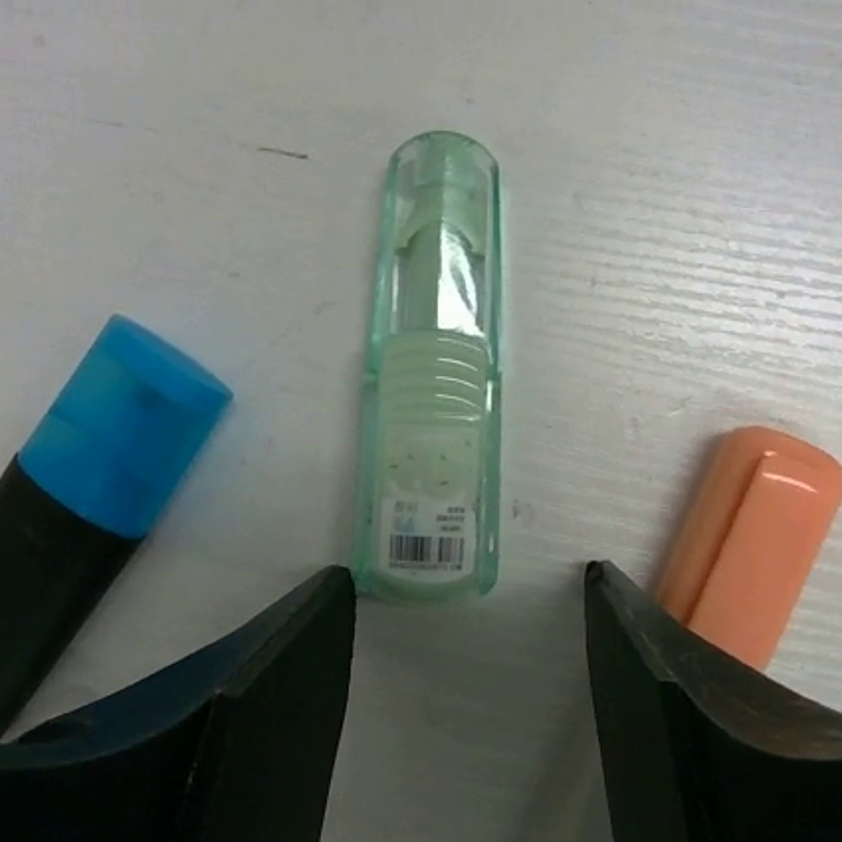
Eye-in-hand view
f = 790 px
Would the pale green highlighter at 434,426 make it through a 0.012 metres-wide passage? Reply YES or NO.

NO

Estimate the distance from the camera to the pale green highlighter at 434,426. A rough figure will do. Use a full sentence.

The distance between the lens and the pale green highlighter at 434,426 is 0.14 metres.

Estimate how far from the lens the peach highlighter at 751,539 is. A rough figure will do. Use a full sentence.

The peach highlighter at 751,539 sits 0.14 metres from the camera.

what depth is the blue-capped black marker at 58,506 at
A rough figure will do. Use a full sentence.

The distance between the lens and the blue-capped black marker at 58,506 is 0.13 metres.

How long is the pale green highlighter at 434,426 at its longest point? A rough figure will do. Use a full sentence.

Measured end to end, the pale green highlighter at 434,426 is approximately 0.09 metres.

